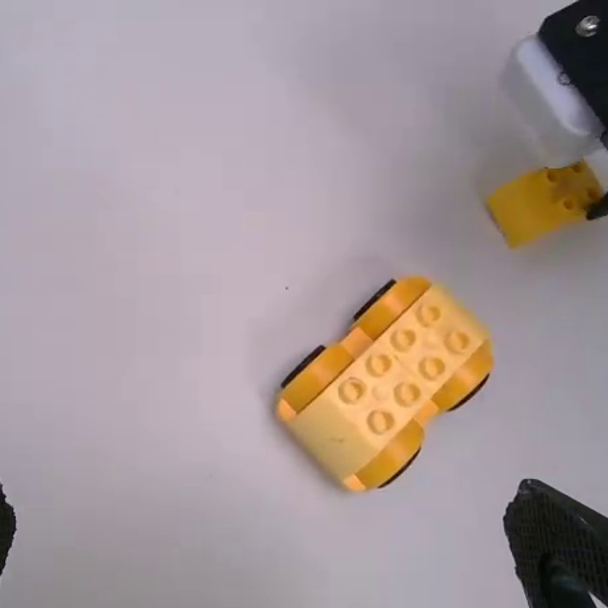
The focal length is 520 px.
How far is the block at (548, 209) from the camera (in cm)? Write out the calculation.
Real size ≈ 3.1 cm
Endpoints: (534, 173), (557, 229)
Size in pixels = √((557 - 534)² + (229 - 173)²) = 61 px
Depth = focal length · real size / size in pixels = 520 · 3.1 / 61 = 26.4 cm
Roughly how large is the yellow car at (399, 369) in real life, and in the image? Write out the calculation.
Real size ≈ 8.9 cm
Endpoints: (314, 455), (463, 306)
Size in pixels = √((463 - 314)² + (455 - 306)²) = 211 px
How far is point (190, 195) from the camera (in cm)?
26.5
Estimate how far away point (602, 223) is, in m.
0.284
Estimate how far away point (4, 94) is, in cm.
27.3
